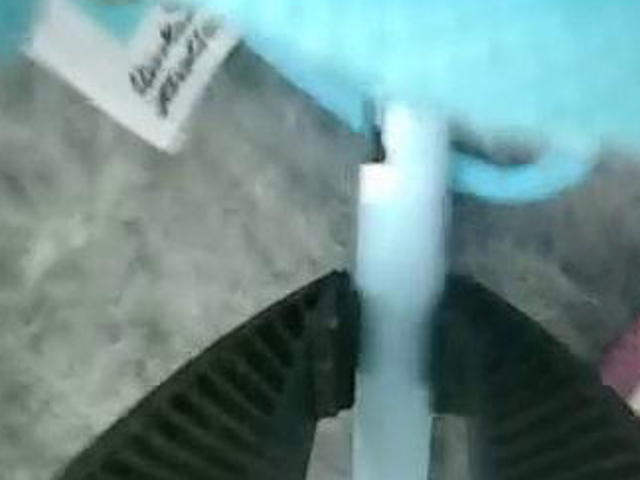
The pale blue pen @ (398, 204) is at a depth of 4.8 inches.
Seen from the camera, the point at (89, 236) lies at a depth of 5.2 inches.
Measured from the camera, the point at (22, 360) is 5.4 inches away.
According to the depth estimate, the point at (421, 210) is 4.8 inches from the camera.
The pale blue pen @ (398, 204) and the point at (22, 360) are 2.3 inches apart.
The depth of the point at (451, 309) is 4.7 inches.
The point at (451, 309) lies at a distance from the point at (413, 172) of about 0.8 inches.
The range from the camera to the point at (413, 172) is 4.7 inches.
